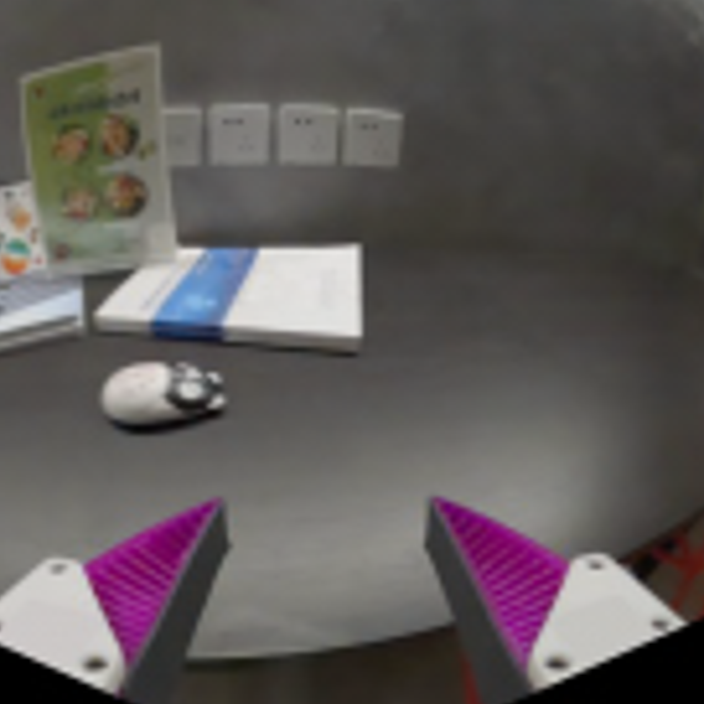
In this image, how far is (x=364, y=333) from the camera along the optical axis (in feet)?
1.693

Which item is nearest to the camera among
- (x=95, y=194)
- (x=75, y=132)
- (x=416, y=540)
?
(x=416, y=540)

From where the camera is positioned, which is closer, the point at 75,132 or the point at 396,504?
the point at 396,504

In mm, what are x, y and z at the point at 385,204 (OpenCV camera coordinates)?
(57, -241, 717)

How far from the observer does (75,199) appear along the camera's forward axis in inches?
20.52

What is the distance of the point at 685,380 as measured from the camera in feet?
1.537

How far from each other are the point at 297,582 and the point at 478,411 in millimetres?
232

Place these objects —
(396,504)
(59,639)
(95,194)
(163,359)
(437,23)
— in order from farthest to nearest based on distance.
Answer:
(437,23), (95,194), (163,359), (396,504), (59,639)

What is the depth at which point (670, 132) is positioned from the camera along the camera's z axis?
76.1 centimetres

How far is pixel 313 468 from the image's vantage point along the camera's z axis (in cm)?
33.2

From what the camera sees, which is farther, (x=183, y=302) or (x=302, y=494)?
(x=183, y=302)

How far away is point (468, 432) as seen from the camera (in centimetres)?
37.9

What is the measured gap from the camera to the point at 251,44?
0.535 m

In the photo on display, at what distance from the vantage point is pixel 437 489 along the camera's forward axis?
32.0cm

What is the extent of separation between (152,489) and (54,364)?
222mm

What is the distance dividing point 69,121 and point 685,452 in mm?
831

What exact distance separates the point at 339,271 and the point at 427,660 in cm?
106.0

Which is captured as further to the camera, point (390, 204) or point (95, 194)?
point (390, 204)

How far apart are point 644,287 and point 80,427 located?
93.3cm

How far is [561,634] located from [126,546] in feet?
0.376

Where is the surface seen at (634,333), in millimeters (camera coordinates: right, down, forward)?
(414, -21, 569)

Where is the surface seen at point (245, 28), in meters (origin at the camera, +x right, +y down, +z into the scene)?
(-0.147, -0.468, 0.520)

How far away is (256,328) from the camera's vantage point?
0.464 m
